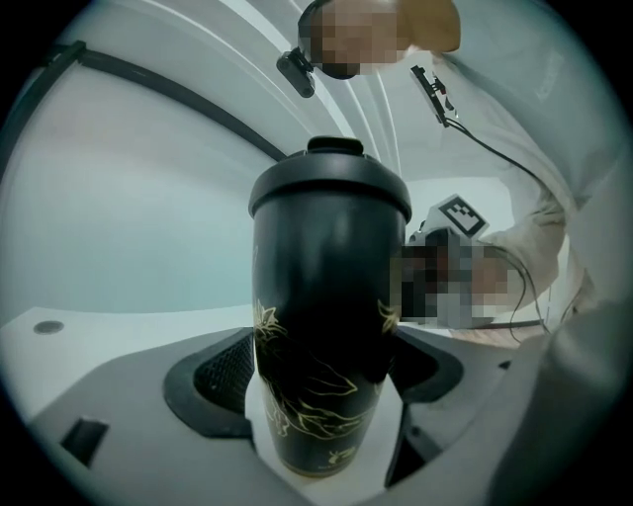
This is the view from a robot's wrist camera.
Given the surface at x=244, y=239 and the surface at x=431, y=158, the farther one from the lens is the surface at x=431, y=158.
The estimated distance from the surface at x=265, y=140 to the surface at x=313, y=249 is one hundred twenty centimetres.
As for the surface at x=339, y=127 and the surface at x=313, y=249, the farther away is the surface at x=339, y=127.
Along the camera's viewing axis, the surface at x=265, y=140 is eighty-eight centimetres out.
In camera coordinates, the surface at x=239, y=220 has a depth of eighty centimetres.
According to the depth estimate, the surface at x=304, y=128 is eighty-one centimetres from the camera.
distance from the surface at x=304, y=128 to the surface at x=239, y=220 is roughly seventy-three centimetres
